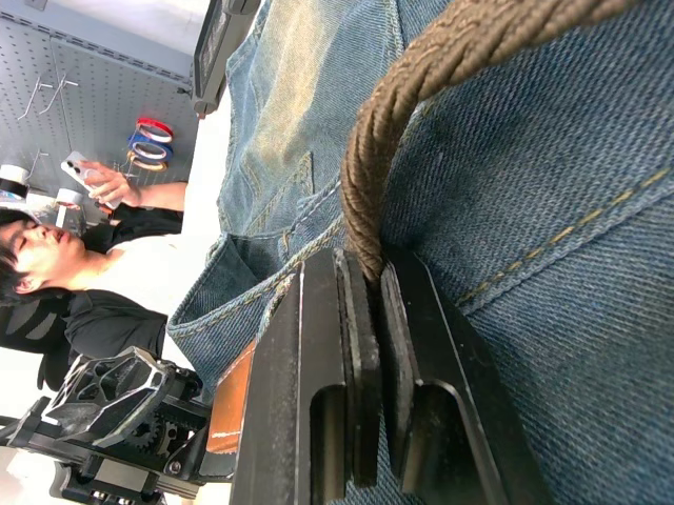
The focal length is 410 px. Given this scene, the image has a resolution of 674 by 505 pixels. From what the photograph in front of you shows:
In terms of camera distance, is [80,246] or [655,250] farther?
[80,246]

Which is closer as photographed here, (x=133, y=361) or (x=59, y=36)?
(x=133, y=361)

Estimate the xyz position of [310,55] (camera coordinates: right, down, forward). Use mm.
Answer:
(-12, -88, 188)

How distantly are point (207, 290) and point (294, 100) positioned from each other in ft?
0.325

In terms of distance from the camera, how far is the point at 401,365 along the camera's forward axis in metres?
0.061

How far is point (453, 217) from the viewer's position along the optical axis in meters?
0.089

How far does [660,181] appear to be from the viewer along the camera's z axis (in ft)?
0.213

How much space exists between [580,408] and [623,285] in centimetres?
2.2

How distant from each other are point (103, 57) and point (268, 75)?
2.248ft

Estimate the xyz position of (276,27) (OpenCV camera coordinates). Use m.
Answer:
(-0.037, -0.132, 0.245)

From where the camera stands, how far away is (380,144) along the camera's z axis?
78mm

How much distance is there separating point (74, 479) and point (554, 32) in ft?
0.727

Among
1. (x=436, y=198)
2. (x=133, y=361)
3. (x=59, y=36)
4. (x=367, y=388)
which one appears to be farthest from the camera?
(x=59, y=36)

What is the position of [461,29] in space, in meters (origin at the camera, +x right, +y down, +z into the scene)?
(0.021, -0.036, 0.068)

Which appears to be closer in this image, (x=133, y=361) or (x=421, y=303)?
(x=421, y=303)

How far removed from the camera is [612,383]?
0.065m

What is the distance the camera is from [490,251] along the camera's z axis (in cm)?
8.3

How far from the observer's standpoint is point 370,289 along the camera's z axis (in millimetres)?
87

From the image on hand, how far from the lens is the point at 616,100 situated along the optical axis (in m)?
0.068

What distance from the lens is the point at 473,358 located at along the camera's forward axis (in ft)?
0.206

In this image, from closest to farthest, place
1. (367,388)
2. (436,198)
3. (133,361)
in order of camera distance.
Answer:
(367,388) < (436,198) < (133,361)

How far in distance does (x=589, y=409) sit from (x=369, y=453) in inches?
1.48

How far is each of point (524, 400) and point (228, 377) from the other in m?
0.111
